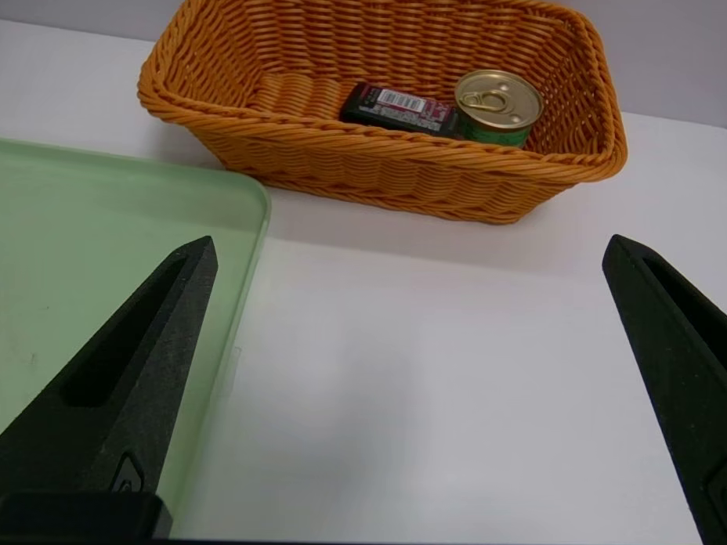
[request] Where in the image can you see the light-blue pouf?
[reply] I don't see a light-blue pouf.
[request] What's the distance from my viewpoint to the point at (350, 452)? A rough figure will do. Answer in a sentence.
[reply] In this image, the depth of the point at (350, 452) is roughly 11 inches.
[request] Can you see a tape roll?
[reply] no
[request] At which pixel can you see an orange basket, and how far away, in inches?
[reply] (376, 158), 12 inches
